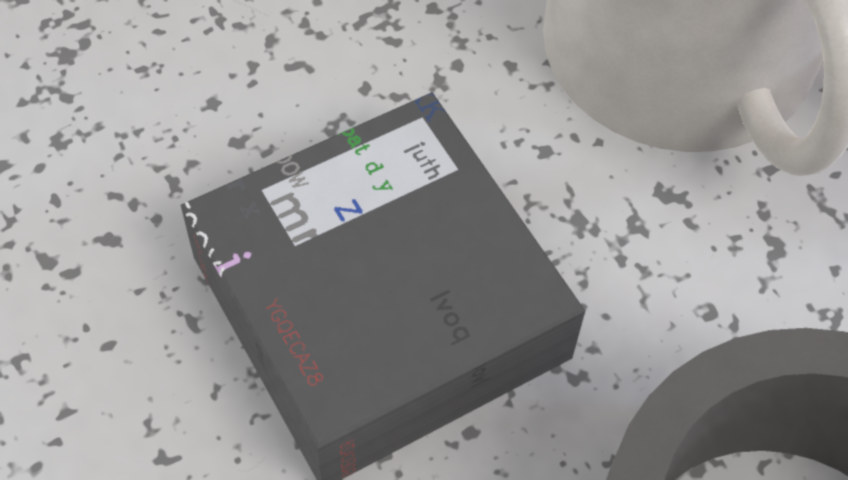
Q: Is the box at (x=381, y=285) less than 30 in away from where the picture was taken? (yes/no)
A: Yes
Q: So how far away from us is the point at (x=574, y=317) in this picture?
A: Roughly 13.3 in
Q: depth from camera for the point at (x=282, y=301)
A: Roughly 13.2 in
Q: Could you estimate how far the point at (x=527, y=367) is from the camera?
A: Roughly 13.7 in
